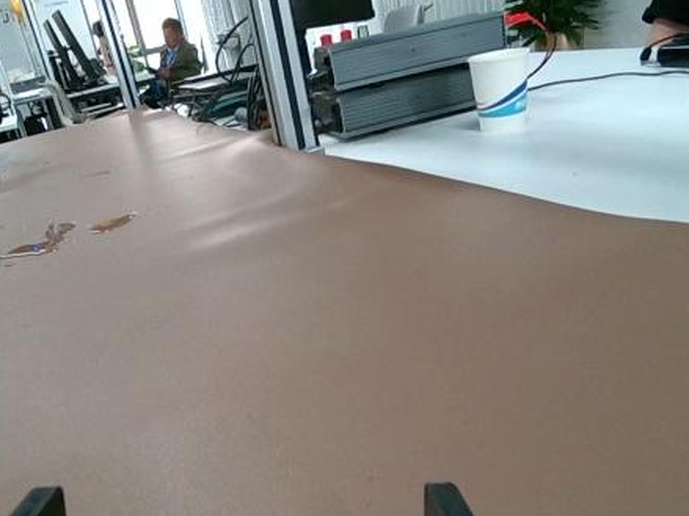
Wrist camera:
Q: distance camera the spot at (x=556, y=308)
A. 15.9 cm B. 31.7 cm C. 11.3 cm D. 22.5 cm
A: B. 31.7 cm
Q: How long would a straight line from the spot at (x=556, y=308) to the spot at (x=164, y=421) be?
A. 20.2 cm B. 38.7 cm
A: A. 20.2 cm
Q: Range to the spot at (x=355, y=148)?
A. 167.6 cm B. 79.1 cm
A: B. 79.1 cm
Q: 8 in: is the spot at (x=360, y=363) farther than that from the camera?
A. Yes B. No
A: A. Yes
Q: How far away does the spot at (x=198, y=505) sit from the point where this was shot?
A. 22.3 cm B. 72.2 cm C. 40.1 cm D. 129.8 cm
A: A. 22.3 cm
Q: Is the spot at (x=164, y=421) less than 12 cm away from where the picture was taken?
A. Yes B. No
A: B. No
